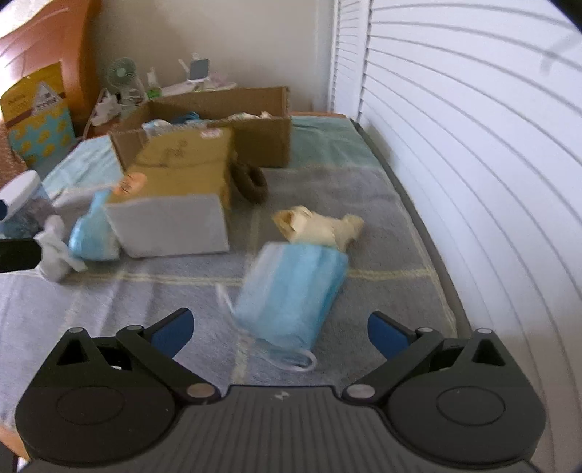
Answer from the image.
* **depth of the yellow-topped box @ (170,203):** 0.178 meters.
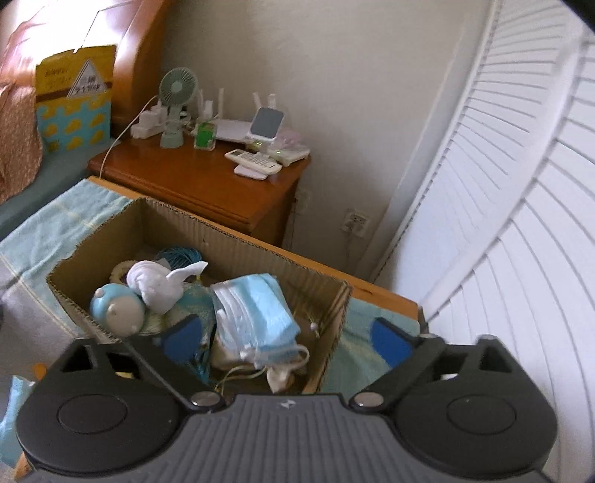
* **depth of the white plush bunny @ (160,284):** 0.190 meters.
